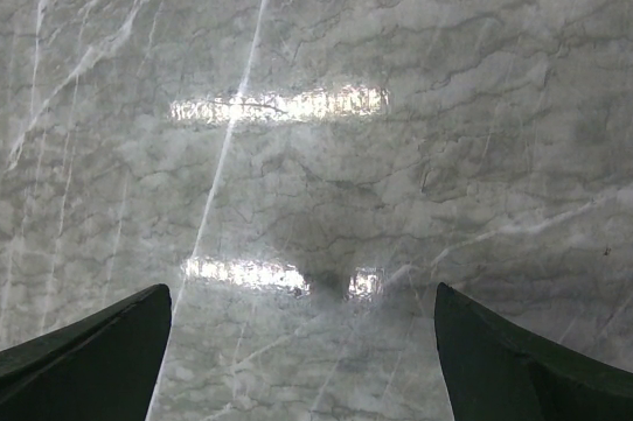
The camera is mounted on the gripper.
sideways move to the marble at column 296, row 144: 0.3 cm left.
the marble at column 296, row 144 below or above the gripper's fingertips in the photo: Above.
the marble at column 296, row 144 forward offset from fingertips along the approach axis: 5.5 cm.
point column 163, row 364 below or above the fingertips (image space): Below.
